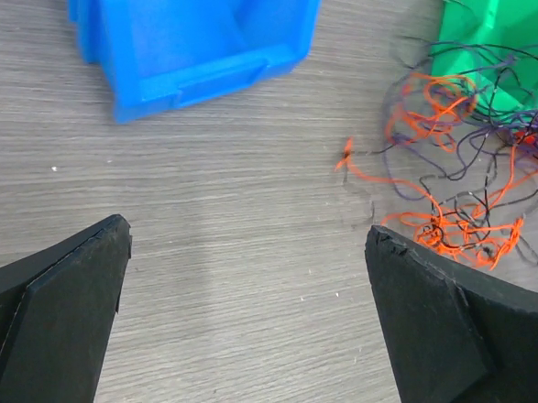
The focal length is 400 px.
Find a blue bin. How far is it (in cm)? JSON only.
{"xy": [194, 29], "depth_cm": 33.8}
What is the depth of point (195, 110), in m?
0.32
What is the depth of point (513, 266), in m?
0.43
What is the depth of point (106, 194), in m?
0.28
